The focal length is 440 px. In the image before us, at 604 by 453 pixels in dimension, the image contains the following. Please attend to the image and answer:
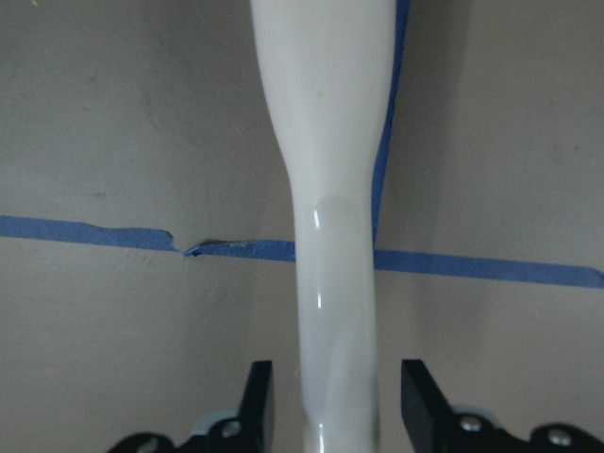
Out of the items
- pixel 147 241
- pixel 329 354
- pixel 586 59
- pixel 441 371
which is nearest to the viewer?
pixel 329 354

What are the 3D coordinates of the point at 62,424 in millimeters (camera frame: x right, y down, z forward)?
(-129, 106, 235)

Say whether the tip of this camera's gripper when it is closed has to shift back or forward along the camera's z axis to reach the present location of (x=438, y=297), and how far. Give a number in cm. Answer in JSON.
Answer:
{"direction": "forward", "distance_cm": 4.0}

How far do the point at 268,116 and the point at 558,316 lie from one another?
159 mm

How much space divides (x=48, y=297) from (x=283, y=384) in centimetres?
12.0

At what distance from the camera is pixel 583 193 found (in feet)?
0.593

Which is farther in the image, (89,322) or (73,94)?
(89,322)

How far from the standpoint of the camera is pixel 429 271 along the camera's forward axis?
0.641 ft

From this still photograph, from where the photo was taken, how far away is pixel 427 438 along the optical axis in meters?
0.123

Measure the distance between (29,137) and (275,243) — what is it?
0.110m

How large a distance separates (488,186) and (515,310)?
63 millimetres

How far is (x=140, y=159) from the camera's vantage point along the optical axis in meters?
0.182

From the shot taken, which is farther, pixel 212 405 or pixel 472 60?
pixel 212 405

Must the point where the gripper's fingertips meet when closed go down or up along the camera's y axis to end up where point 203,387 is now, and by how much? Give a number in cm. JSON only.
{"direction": "down", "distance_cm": 2.3}

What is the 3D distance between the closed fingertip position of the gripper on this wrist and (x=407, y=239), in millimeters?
69

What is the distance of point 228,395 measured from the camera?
0.224m

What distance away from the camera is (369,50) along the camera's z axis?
0.382 ft

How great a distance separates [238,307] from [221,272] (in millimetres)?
19

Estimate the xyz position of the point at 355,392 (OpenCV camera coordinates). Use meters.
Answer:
(0.015, 0.047, 0.126)

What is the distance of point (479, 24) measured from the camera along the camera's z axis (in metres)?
0.159

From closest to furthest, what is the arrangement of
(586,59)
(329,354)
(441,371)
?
(329,354), (586,59), (441,371)

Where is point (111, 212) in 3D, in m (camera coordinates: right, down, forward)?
(-0.083, -0.007, 0.190)

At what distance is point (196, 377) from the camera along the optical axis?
0.221 m

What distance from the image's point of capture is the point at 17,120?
177mm

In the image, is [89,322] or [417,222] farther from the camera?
[89,322]

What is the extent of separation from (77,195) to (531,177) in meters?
0.191

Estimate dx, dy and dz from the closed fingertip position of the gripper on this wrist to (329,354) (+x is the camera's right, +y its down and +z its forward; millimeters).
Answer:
(-5, -22, -37)
